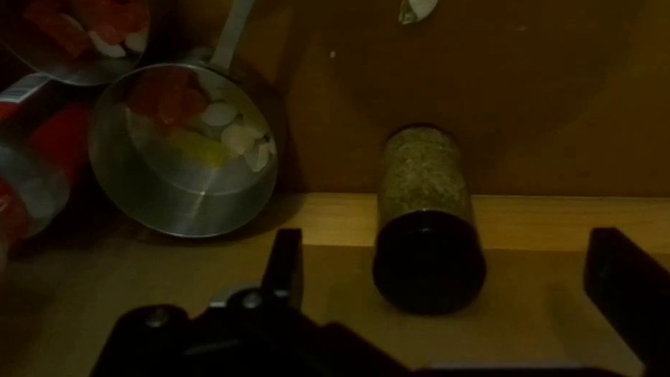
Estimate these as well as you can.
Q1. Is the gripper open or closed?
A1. The gripper is open.

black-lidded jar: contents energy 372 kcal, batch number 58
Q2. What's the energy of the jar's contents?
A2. The jar's contents have an energy of 372 kcal.

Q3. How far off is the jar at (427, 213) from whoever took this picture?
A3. Around 0.223 m

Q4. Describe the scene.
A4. In a dimly lit scene, a clear jar of greenish-brown flakes with a black lid lies between the dark fingers of an open gripper. To the left are metal pans or cups holding red, yellow and pale pieces, along with some red and clear items at the edge. The surfaces are brown, with a lighter wooden strip running across.

